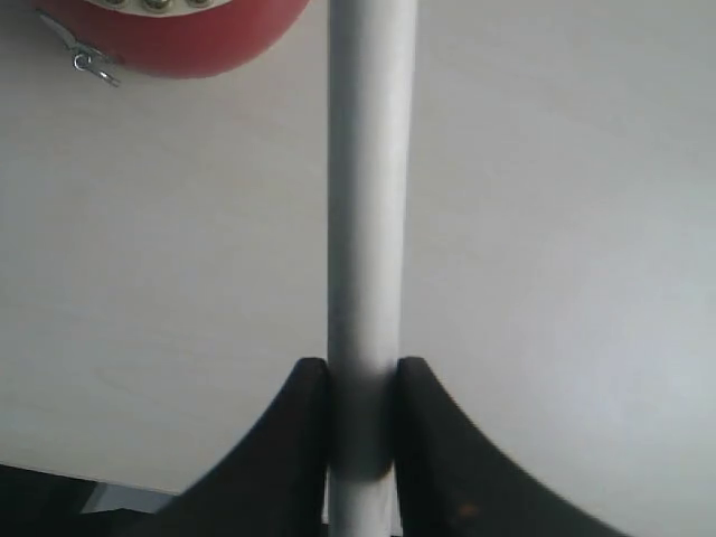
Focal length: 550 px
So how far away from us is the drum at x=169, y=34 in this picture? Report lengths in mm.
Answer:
About 207 mm from the camera.
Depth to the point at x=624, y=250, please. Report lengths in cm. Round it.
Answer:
33 cm or so.
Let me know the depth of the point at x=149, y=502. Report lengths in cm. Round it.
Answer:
Roughly 29 cm.
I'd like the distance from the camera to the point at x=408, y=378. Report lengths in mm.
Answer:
Around 104 mm.
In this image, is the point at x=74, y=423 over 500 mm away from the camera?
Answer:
no
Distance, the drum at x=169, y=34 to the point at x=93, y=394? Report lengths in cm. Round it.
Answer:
Best guess: 18 cm.
